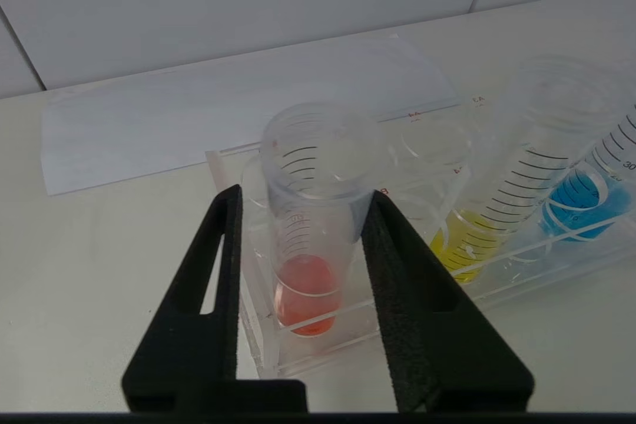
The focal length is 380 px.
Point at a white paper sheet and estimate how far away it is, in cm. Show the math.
Position in the image: (138, 127)
Edges: (42, 147), (426, 61)
Size in pixels = √((426 - 42)² + (147 - 61)²) = 394 px
Real size ≈ 30.3 cm
Depth = focal length × real size / size in pixels = 380 × 30.3 / 394 = 29.2 cm
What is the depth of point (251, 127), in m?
0.271
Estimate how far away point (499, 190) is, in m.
0.129
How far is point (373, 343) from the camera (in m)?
0.188
